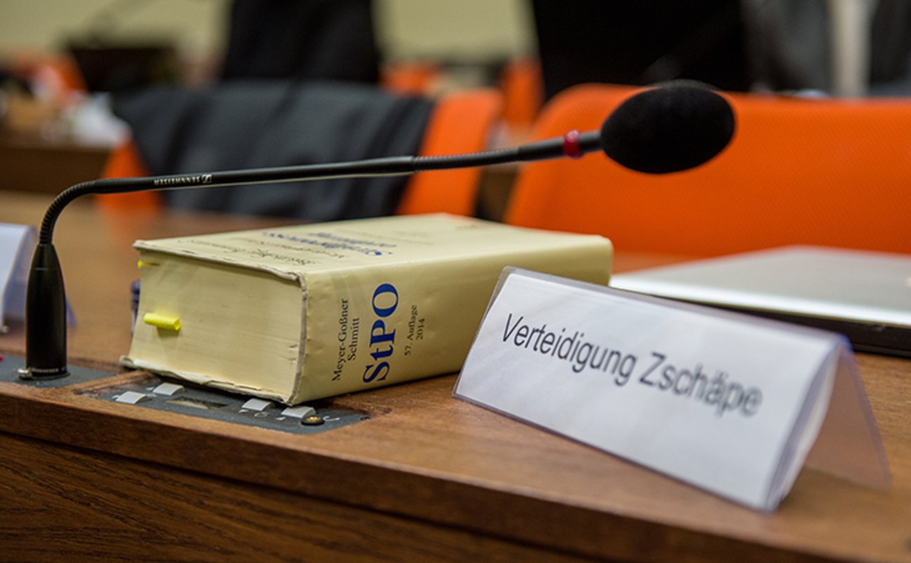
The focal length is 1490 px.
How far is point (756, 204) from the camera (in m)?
1.388
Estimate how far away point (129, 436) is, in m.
0.674
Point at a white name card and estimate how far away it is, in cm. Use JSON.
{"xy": [676, 384], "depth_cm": 62.3}
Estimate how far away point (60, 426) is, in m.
0.694
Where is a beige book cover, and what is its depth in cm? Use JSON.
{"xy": [333, 302], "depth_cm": 68.3}
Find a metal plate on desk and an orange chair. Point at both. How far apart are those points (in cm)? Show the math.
Metal plate on desk: at (228, 406), depth ≈ 69.7 cm
Orange chair: at (419, 191), depth ≈ 158.5 cm
Difference in the image plane ≈ 16.8 cm
Depth difference = 158.5 − 69.7 = 88.8 cm
Straight-line distance = √(difference in the image plane² + depth difference²) = √(16.8² + 88.8²) = 90.4 cm
